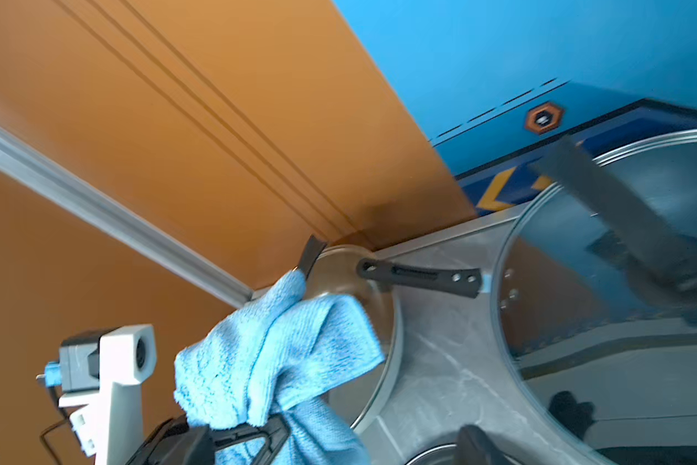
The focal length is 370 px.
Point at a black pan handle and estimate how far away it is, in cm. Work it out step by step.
Position in the image: (461, 282)
Edges: (356, 271), (482, 284)
Size in the image = sqrt((482 - 356)^2 + (284 - 271)^2) = 127 px
Actual size: about 16.5 cm
Depth = focal length * actual size / size in the image = 370 * 16.5 / 127 = 48.1 cm
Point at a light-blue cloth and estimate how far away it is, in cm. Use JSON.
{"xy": [291, 347], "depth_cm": 22.2}
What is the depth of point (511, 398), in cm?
43.1
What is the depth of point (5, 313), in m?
0.61
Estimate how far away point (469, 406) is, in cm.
45.6
